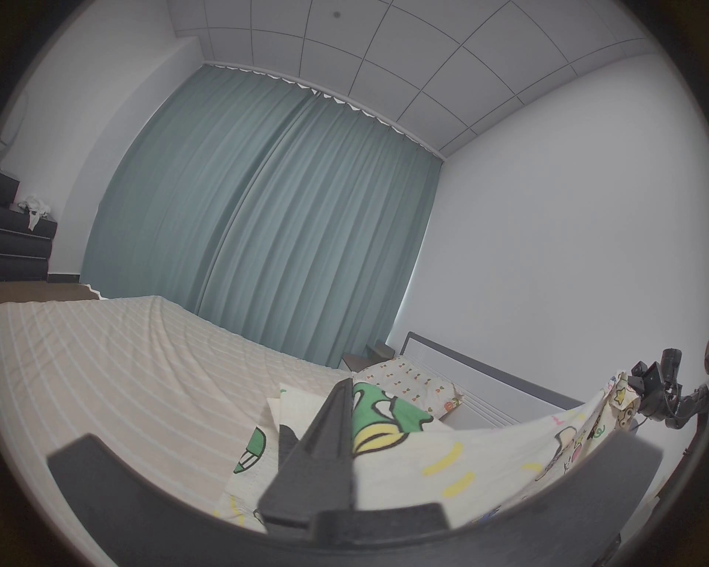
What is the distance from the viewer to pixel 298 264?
1546 mm

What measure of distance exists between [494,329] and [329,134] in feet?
6.918

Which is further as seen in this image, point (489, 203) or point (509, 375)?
point (489, 203)

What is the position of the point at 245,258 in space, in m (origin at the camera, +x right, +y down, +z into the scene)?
(-0.875, -0.202, 1.411)

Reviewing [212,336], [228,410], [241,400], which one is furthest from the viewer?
[212,336]

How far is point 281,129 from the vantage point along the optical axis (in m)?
1.461

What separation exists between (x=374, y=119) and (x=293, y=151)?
3.435ft

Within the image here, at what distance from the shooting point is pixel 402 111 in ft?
5.194

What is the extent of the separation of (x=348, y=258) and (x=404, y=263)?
1.875 feet

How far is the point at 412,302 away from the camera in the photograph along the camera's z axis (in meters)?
1.673

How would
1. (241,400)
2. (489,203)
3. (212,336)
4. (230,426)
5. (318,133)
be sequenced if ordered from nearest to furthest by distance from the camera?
(230,426), (241,400), (212,336), (489,203), (318,133)

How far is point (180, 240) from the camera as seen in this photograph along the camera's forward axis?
123.3cm

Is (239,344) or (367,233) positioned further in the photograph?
(367,233)

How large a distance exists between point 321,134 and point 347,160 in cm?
37.6

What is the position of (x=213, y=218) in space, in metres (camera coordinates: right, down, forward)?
(-1.153, -0.534, 1.314)

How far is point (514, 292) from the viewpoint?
782 mm

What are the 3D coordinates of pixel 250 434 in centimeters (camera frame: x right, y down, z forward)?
(-33.2, 48.5, 46.4)

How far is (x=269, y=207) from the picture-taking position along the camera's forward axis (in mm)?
1467

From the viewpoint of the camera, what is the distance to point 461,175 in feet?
5.226

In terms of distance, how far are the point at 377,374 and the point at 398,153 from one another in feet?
7.054

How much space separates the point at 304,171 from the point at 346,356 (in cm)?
173.5

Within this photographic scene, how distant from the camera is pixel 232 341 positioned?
1.078m

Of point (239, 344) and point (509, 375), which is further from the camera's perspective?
point (239, 344)
